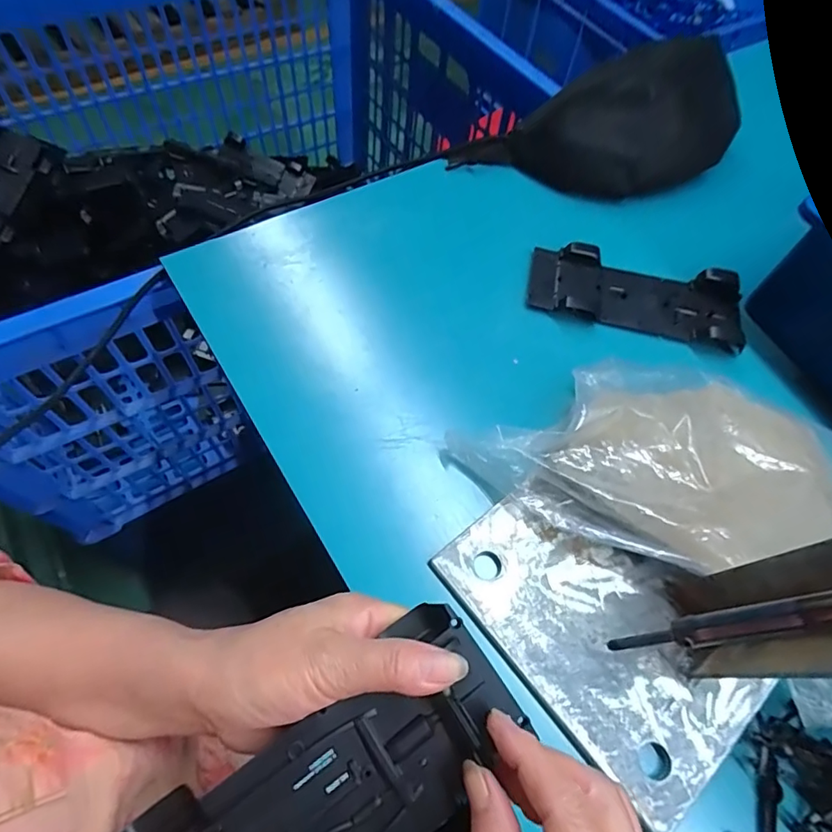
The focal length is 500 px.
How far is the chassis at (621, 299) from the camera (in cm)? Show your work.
Edges: (529, 267), (740, 314)
Actual size ≈ 19.7 cm
Size in pixels = √((740 − 529)² + (314 − 267)²) = 216 px
Depth = focal length × actual size / size in pixels = 500 × 19.7 / 216 = 45.6 cm
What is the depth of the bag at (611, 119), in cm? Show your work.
Edges: (448, 168), (722, 48)
Actual size ≈ 30.8 cm
Size in pixels = √((722 − 448)² + (168 − 48)²) = 299 px
Depth = focal length × actual size / size in pixels = 500 × 30.8 / 299 = 51.5 cm
